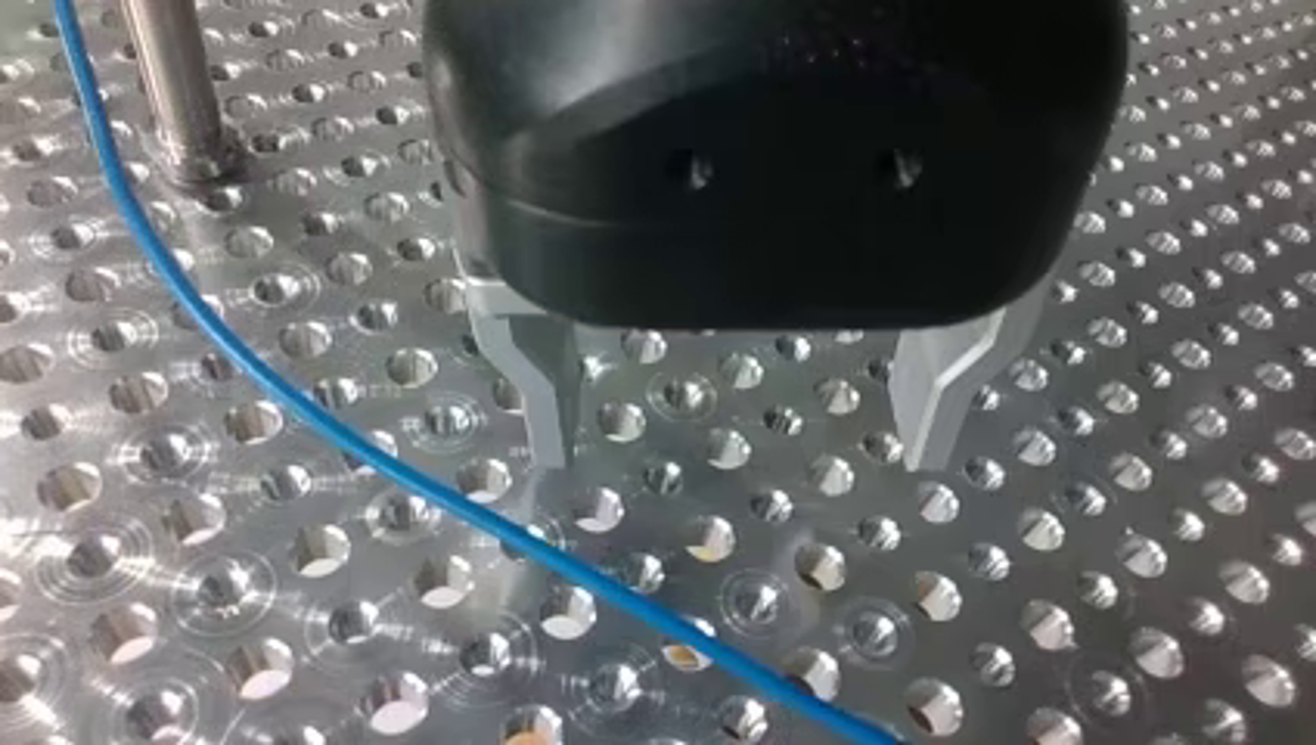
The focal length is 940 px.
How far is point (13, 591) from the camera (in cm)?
13.8
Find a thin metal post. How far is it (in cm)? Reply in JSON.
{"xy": [200, 147], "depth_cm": 19.3}
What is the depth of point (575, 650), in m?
0.147
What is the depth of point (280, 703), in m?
0.134
